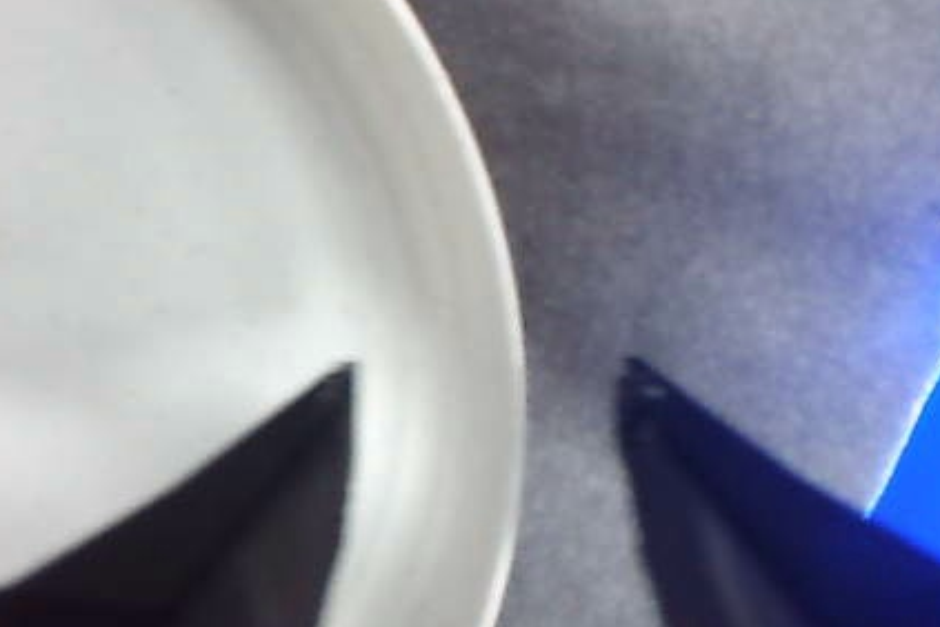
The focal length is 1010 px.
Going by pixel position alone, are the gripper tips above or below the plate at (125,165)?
below
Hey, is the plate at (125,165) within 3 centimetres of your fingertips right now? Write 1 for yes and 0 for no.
0
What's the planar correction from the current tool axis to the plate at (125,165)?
left by 5.5 centimetres / up by 2.2 centimetres
